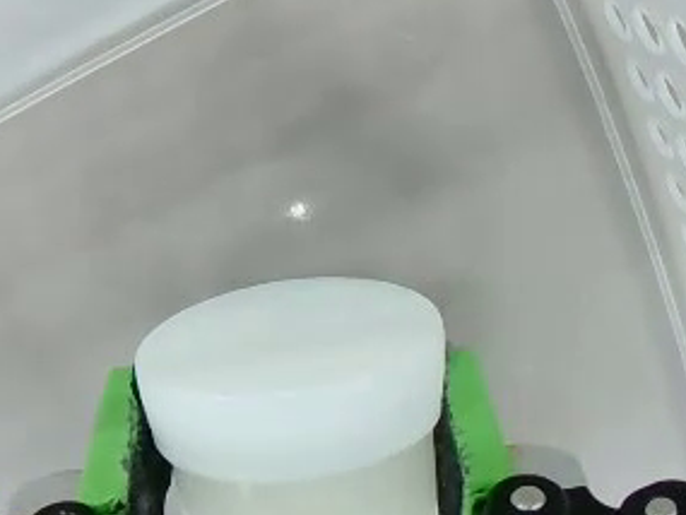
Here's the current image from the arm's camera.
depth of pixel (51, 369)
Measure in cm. Roughly 17.8 cm.
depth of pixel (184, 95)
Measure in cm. Roughly 15.4 cm.
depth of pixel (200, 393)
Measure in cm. Roughly 12.9 cm.
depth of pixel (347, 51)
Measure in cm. Roughly 15.3 cm.
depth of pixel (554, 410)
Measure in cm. Roughly 19.3 cm.
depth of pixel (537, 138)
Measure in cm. Roughly 16.4 cm.
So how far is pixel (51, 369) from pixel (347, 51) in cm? That's roughly 9.1 cm.
